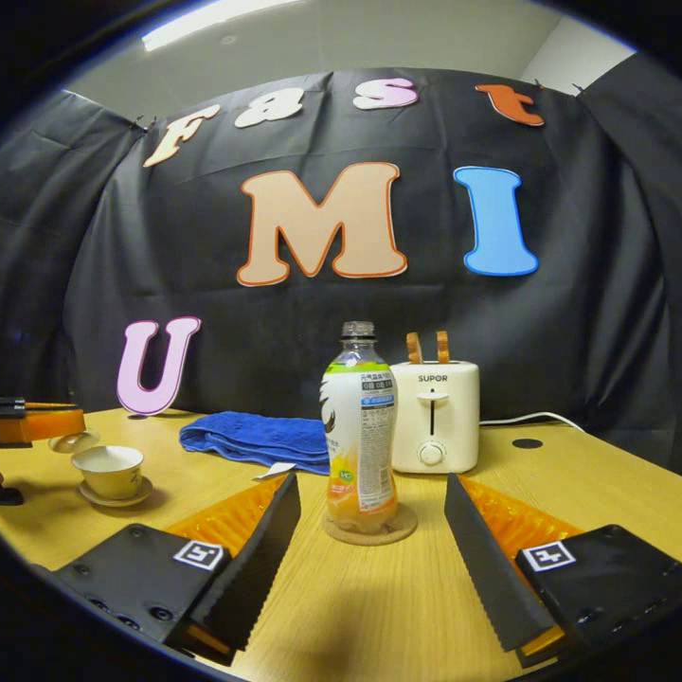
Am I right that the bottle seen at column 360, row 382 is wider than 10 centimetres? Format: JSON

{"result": false}

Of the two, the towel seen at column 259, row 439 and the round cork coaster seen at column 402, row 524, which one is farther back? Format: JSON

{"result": "towel"}

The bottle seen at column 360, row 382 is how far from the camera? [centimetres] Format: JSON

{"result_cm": 22.8}

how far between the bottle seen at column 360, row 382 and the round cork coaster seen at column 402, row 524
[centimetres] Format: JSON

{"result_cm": 18.1}

